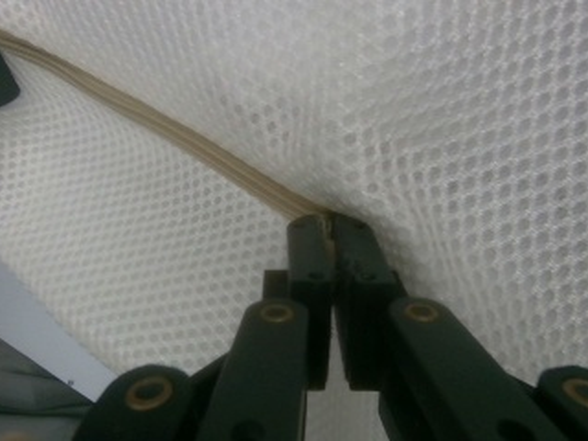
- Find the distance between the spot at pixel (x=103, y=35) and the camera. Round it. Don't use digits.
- Thirteen centimetres
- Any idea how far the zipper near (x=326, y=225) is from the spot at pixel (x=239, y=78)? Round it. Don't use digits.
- Five centimetres
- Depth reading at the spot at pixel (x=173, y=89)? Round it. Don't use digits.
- Twelve centimetres
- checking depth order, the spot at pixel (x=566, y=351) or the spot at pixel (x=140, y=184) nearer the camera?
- The spot at pixel (x=566, y=351)
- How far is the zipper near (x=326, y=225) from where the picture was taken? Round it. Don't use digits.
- Ten centimetres
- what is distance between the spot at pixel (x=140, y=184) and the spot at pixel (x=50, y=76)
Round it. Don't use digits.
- Five centimetres
